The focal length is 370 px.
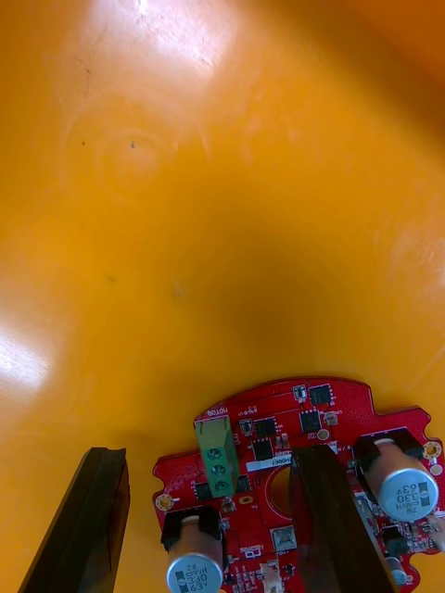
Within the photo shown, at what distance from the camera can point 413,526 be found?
0.11m

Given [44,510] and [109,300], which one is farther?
[44,510]

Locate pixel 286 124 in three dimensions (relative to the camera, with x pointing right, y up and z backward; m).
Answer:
(0.017, 0.039, -0.087)

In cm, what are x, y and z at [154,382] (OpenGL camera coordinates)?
(-1.8, -2.8, -10.9)

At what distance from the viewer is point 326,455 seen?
0.317 feet

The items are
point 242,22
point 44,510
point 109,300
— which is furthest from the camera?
point 44,510

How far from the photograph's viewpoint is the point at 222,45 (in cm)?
8.2

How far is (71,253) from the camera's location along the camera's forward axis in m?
0.10

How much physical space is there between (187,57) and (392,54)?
47 mm

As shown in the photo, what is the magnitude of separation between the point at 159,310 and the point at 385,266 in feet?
0.21

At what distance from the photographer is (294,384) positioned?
0.355 feet

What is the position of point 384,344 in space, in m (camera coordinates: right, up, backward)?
(0.050, -0.017, -0.107)

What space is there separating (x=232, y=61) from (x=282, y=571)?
150 millimetres

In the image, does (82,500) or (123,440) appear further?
(123,440)

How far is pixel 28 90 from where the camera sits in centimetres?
8.4

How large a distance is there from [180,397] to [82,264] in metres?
0.05

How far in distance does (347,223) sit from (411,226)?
17mm

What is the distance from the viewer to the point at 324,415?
0.11 metres

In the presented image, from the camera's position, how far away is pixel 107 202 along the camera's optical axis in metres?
0.09

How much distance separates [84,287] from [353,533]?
8.6 centimetres

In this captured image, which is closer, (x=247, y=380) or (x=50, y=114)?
(x=50, y=114)

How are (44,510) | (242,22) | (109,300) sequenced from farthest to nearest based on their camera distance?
(44,510) → (109,300) → (242,22)

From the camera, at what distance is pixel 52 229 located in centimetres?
9.5
